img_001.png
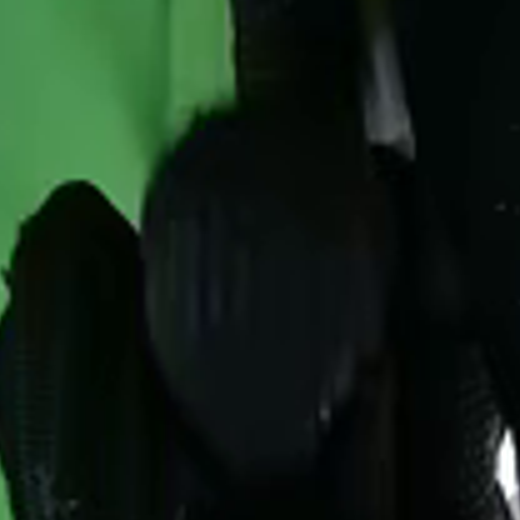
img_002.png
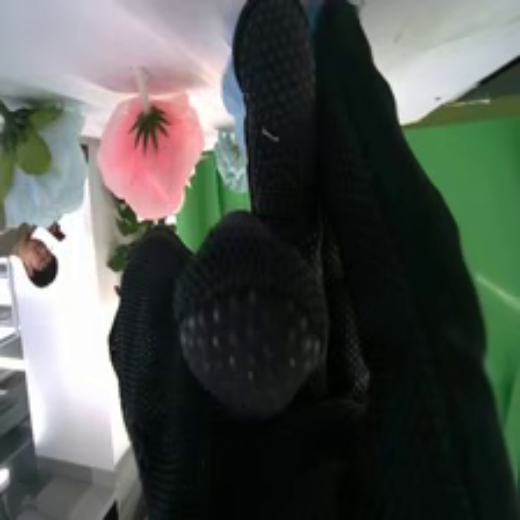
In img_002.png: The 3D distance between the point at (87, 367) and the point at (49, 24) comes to 3.178 metres.
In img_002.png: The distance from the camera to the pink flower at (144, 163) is 0.121 metres.
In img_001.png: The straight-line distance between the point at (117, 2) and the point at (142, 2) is 0.050 metres.
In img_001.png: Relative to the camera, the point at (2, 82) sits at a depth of 1.015 metres.
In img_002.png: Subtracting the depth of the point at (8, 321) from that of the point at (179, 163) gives -2.984 metres.
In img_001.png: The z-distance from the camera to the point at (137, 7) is 1.118 metres.
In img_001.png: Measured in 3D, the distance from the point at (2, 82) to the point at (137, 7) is 0.265 metres.
